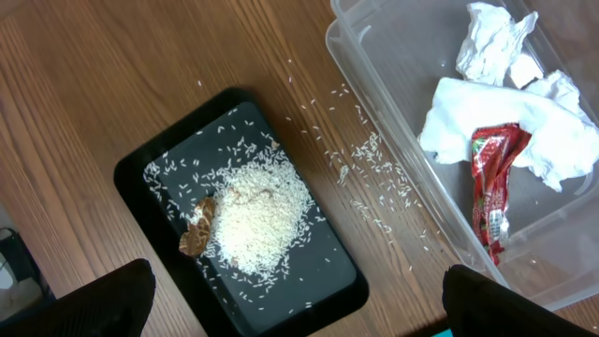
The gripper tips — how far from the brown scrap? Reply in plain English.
The Euclidean distance from the gripper fingertips to the brown scrap is 28.2cm.
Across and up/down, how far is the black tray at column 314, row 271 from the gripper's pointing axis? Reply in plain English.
The sideways and vertical offset from the gripper's axis to the black tray at column 314, row 271 is 1.6cm right and 19.5cm down.
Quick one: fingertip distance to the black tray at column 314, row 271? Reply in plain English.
Distance from the fingertips to the black tray: 27.9cm.
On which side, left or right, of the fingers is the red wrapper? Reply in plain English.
Aligning the TCP with the red wrapper requires a shift to the right.
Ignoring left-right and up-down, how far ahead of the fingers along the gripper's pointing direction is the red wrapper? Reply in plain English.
The gripper's remaining advance to be level with the red wrapper is 19.2cm.
